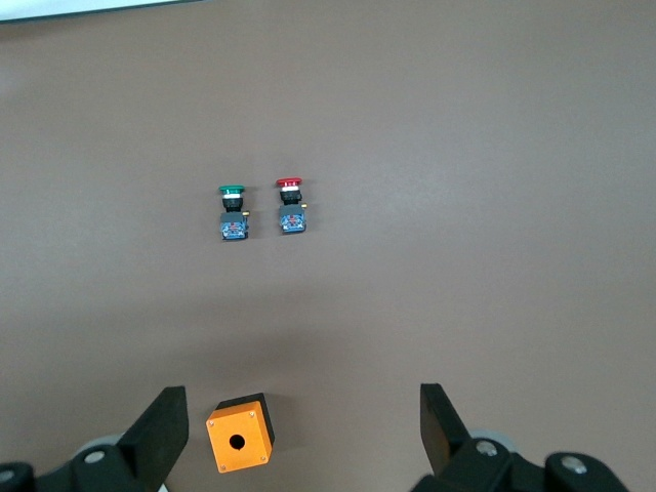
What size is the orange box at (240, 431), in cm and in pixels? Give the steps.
True size ≈ 9.5 cm
Edges: (232, 400), (249, 467)
Size in the image = √((249 - 232)² + (467 - 400)²) = 69 px
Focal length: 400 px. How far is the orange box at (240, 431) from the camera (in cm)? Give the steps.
Distance from the camera = focal length · true size / size in the image = 400 · 9.5 / 69 = 55.1 cm
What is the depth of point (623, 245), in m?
0.586
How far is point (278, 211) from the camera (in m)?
0.599
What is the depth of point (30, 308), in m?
0.615
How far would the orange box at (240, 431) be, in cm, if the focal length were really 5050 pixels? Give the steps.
Distance from the camera = focal length · true size / size in the image = 5050 · 9.5 / 69 = 695.3 cm
